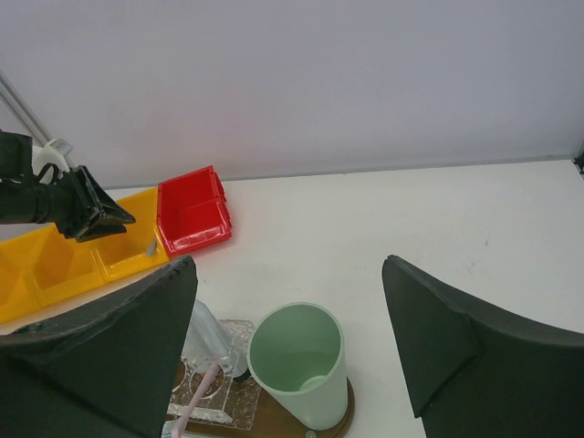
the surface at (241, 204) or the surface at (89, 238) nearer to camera The closer one is the surface at (89, 238).
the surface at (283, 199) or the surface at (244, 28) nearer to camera The closer one is the surface at (244, 28).
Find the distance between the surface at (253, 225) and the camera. Maybe 689 mm.
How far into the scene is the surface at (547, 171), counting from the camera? It's 610 mm away.
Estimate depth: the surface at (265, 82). Roughly 682 mm.
